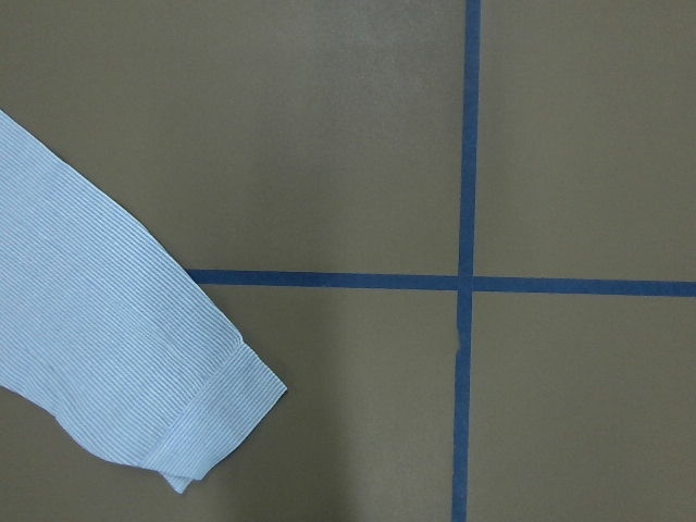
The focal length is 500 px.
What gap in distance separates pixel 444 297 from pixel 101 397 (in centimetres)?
24.2

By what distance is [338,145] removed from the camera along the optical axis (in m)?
0.340

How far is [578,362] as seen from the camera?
33.4 centimetres

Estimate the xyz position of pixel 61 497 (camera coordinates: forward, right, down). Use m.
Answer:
(0.351, -0.202, 0.167)

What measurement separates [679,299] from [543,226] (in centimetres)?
10.1

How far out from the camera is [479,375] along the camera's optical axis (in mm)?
337

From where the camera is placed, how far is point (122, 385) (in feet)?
1.129

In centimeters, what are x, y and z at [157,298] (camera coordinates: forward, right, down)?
(34.2, -13.1, 2.7)

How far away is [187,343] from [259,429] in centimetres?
7.7

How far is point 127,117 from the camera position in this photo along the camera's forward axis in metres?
0.347

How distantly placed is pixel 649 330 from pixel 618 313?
23 mm

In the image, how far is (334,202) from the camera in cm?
34.1

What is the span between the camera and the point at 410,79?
1.111ft

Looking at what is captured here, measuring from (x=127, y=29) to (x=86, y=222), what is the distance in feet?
0.447

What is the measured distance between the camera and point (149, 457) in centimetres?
33.5

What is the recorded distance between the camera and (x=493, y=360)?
336 millimetres

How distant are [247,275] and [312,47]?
162mm

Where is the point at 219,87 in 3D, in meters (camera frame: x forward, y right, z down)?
(0.344, -0.089, -0.118)
